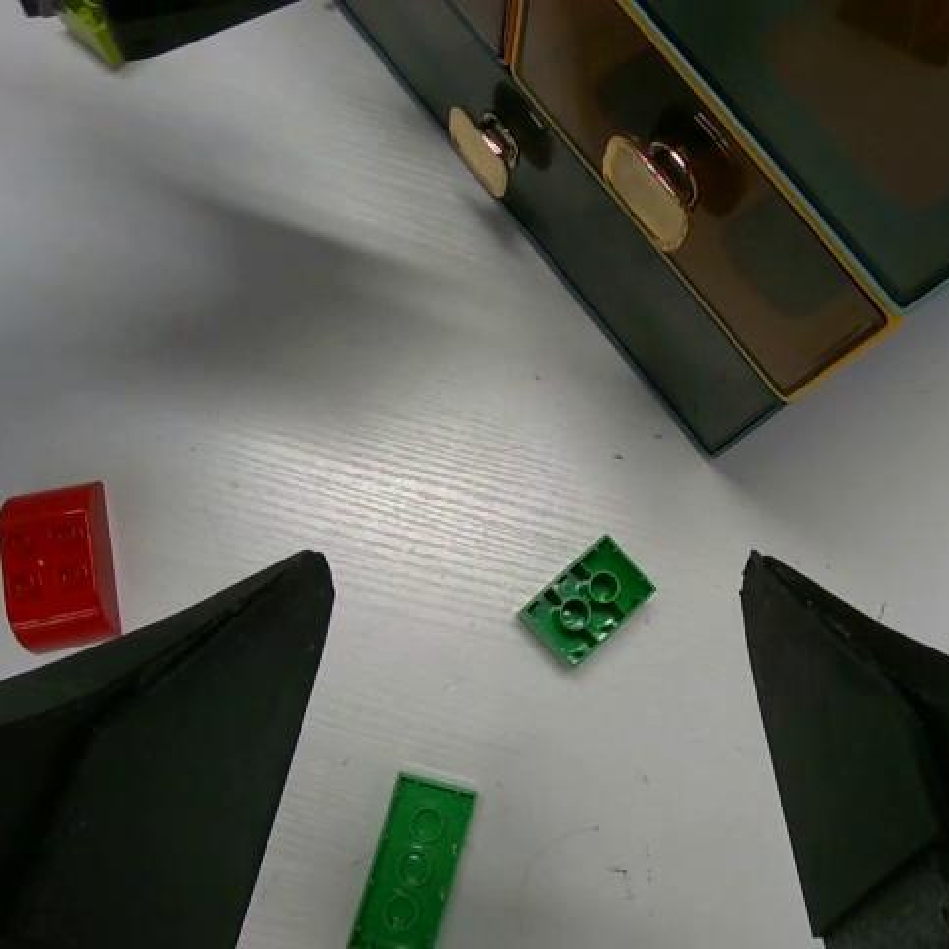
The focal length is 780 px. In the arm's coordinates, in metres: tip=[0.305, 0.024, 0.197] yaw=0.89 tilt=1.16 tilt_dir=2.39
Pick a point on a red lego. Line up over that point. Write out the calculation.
Red lego: pixel (56, 532)
Going straight down, the gripper lands at: (482, 641)
Error right in the picture: about -0.163 m
Error up in the picture: about 0.035 m
Picture right, in the arm's axes = (cos(yaw), sin(yaw)) = (cos(0.89), sin(0.89)) = (0.629, 0.777)
Picture up, in the arm's axes = (-sin(yaw), cos(yaw)) = (-0.777, 0.629)
Move = error right * picture right + error up * picture up = -0.163 * (0.629, 0.777) + 0.035 * (-0.777, 0.629) = (-0.130, -0.105) m
New position = tip + move = (0.305, 0.024) + (-0.130, -0.105) = (0.175, -0.081) m
Distance to move = sqrt((-0.130)^2 + (-0.105)^2) = 0.167 m
Lined up already (within 0.02 m)? 0.167 >= 0.02, so no
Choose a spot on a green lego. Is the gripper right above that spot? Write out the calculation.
Green lego: pixel (600, 592)
Going straight down, the gripper lands at: (482, 641)
Error right in the picture: about 0.047 m
Error up in the picture: about 0.020 m
Picture right, in the arm's axes = (cos(yaw), sin(yaw)) = (cos(0.89), sin(0.89)) = (0.629, 0.777)
Picture up, in the arm's axes = (-sin(yaw), cos(yaw)) = (-0.777, 0.629)
Move = error right * picture right + error up * picture up = 0.047 * (0.629, 0.777) + 0.020 * (-0.777, 0.629) = (0.014, 0.049) m
New position = tip + move = (0.305, 0.024) + (0.014, 0.049) = (0.319, 0.073) m
Distance to move = sqrt(0.014^2 + 0.049^2) = 0.051 m
Lined up (within 0.02 m)? 0.051 >= 0.02, so no
